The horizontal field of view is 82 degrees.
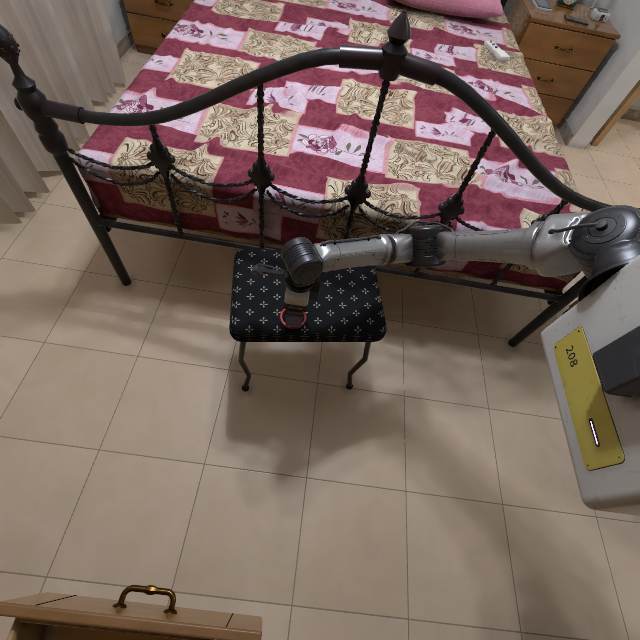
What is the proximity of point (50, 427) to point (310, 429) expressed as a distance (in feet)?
2.73

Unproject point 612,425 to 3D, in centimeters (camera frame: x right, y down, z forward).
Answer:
(39.8, 14.3, 50.2)

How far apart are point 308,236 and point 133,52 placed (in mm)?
2247

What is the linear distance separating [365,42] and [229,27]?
607 mm

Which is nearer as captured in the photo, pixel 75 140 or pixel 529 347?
pixel 529 347

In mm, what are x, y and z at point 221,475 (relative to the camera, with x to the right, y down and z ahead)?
(-311, 491, 1166)

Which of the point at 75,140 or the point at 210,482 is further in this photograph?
the point at 75,140

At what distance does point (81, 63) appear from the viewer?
1.87 metres

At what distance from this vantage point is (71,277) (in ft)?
4.83

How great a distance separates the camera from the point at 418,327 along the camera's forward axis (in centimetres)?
156.1

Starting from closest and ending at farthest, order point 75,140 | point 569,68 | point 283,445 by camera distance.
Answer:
point 283,445
point 75,140
point 569,68

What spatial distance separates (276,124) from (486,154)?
2.480ft

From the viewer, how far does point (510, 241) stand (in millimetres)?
710

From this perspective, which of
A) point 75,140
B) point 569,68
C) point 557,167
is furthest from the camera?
point 569,68

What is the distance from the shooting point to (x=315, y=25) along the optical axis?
5.516 ft

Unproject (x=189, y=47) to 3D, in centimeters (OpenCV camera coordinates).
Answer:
(-51.5, -107.5, 145.6)

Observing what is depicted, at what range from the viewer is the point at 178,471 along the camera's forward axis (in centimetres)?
115.7

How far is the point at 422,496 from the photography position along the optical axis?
121.0cm

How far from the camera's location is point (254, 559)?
1.06m

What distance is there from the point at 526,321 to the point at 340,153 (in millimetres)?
1109

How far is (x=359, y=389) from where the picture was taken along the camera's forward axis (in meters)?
1.38

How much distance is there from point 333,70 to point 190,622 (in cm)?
178.3

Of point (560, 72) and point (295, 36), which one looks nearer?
point (295, 36)
